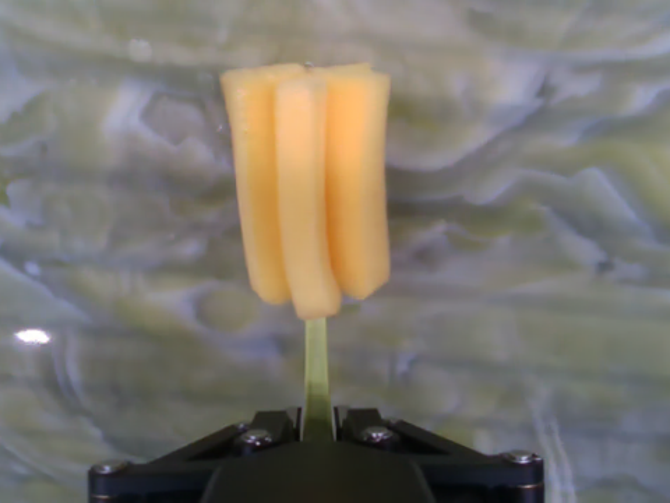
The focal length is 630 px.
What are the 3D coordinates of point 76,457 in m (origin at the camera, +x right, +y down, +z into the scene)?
(-0.139, 0.110, 0.339)

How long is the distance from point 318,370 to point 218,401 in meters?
0.16

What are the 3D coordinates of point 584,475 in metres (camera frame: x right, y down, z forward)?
(0.130, 0.117, 0.333)

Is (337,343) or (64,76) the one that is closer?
(64,76)

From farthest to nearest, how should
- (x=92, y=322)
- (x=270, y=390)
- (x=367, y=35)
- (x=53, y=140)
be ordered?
(x=270, y=390)
(x=92, y=322)
(x=53, y=140)
(x=367, y=35)

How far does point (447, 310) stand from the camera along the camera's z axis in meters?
0.27

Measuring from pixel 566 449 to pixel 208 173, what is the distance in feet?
0.74

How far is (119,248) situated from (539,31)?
17.3 cm

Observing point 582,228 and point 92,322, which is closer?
point 582,228

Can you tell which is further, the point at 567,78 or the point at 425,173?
the point at 425,173

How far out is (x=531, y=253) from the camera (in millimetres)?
247

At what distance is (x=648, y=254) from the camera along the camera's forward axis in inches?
9.66

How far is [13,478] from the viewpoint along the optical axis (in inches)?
13.91

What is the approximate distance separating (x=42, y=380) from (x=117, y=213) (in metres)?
0.11

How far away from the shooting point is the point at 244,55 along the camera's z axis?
201mm

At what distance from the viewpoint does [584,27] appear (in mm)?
193

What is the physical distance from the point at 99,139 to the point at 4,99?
0.107 feet

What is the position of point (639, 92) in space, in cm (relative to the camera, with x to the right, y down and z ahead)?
(9.9, -5.1, 20.6)

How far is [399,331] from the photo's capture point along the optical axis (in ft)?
0.90

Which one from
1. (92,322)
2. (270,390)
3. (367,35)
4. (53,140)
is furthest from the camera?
(270,390)

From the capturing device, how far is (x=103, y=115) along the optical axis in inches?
8.50

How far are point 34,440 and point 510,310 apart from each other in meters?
0.25

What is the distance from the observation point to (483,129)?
21.5 cm
